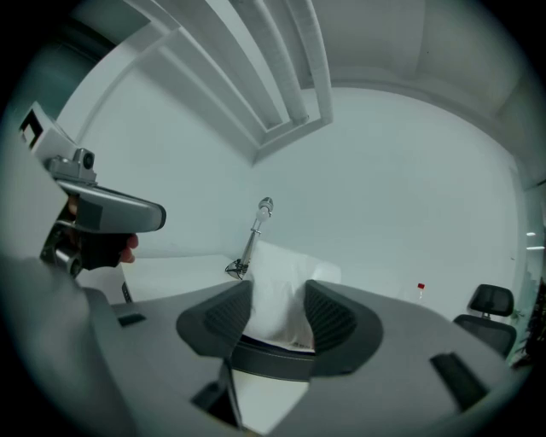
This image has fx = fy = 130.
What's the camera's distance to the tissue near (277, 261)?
I'd say 11.8 cm.
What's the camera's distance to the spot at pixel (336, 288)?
I'd say 8.5 cm.
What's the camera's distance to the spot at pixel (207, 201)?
I'd say 68.9 cm.
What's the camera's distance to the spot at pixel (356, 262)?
I'd say 55.4 cm.
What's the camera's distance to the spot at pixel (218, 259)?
I'd say 73.1 cm.
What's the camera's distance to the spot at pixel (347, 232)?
I'd say 59.8 cm.
